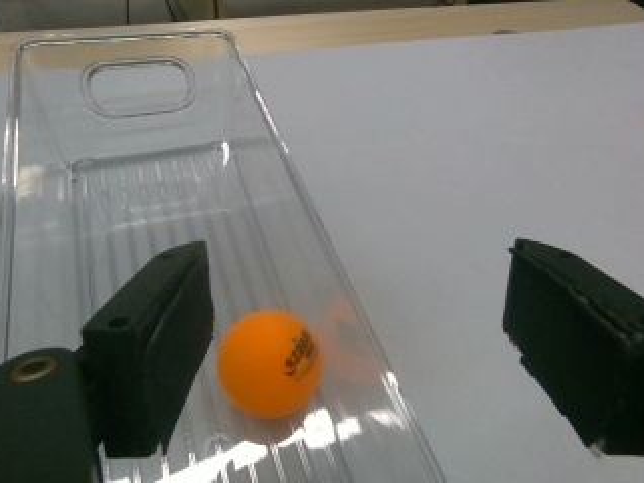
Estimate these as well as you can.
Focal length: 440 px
camera to the point at column 61, row 105 distance pls
[inches] Tell me briefly.
Roughly 8.8 inches from the viewpoint.
i need the depth for the point at column 610, row 270
[inches] Tell me briefly.
About 10.2 inches from the camera.
Distance of the point at column 59, row 218 from the lens? [inches] Tell me briefly.
I'd say 9.0 inches.
Depth reading at the point at column 479, row 190? [inches] Tell me briefly.
The camera is 11.3 inches from the point at column 479, row 190.
So how far away from us is the point at column 240, row 129 in this picture? [inches] Tell me briefly.
It's about 11.0 inches away.
I need to know: is the point at column 542, row 21 over 40 inches from the camera? True or false?
false
